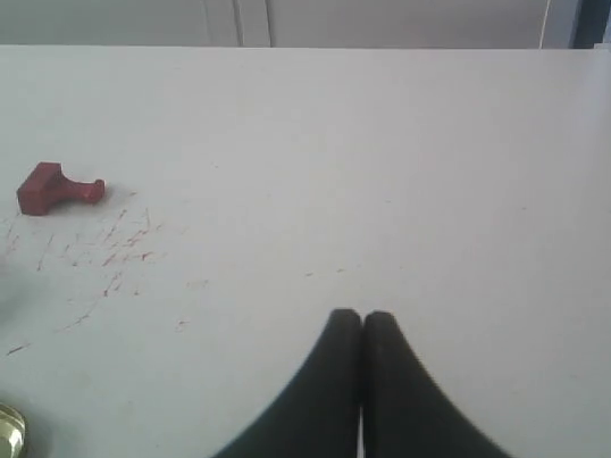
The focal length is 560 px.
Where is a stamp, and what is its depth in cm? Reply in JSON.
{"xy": [57, 189], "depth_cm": 44.0}
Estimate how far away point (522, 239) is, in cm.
39.3
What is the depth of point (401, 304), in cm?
34.6
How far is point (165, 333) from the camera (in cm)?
33.3
